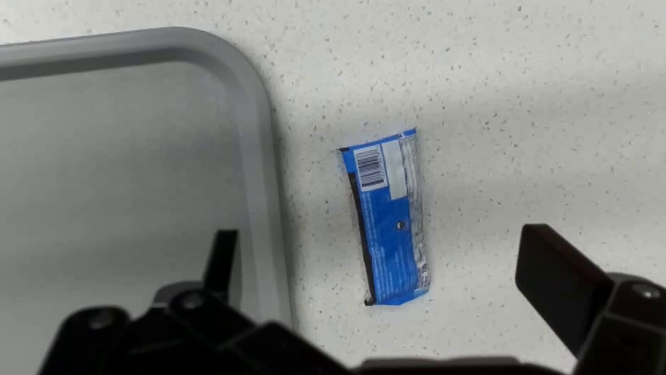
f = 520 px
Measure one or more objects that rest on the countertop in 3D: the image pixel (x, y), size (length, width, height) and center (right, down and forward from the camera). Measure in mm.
- blue snack bar package: [384, 178], [127, 52, 19], [40, 25, 382] mm

